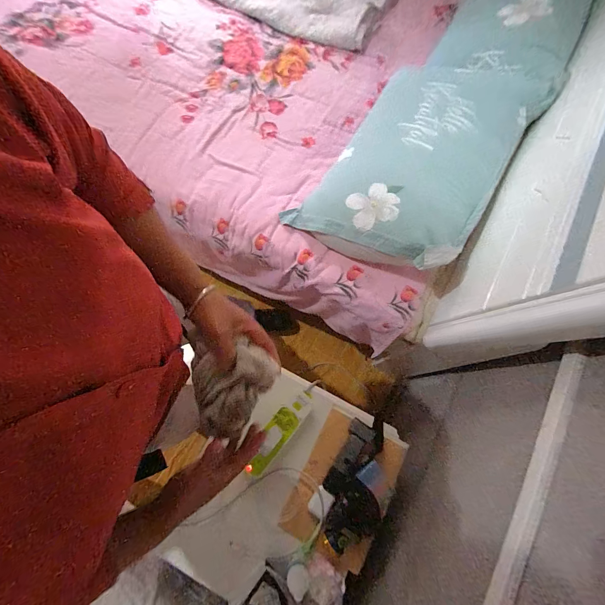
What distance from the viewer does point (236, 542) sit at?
2.026 feet

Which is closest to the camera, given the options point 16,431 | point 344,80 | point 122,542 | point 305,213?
point 16,431

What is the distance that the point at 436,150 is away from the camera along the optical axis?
0.72 m

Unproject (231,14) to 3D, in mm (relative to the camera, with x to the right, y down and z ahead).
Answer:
(-254, -1032, 1090)

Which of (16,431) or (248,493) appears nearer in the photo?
(16,431)

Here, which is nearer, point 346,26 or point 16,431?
point 16,431

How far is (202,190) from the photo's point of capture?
872 mm

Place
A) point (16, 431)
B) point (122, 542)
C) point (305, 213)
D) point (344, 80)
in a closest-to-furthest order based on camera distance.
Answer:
point (16, 431) → point (122, 542) → point (305, 213) → point (344, 80)

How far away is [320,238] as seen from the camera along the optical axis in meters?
0.79

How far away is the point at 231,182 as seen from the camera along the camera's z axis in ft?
2.90

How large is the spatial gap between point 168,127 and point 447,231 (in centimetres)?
86.1

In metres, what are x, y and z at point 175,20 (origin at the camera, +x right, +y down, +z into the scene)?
(-0.452, -1.006, 1.084)

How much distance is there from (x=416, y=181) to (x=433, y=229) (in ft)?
0.40

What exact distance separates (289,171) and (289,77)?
0.40 m

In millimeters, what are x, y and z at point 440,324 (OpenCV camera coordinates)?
(298, 48, 655)

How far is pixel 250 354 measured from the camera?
389mm

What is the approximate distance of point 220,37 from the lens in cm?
107.2

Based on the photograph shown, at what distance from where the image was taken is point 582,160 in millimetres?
546

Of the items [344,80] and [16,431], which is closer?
[16,431]

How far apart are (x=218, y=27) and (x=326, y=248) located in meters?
0.96

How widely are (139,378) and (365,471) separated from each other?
19.52 inches

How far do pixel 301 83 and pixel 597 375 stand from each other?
1114 millimetres

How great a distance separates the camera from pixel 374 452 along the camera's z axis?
0.66 metres
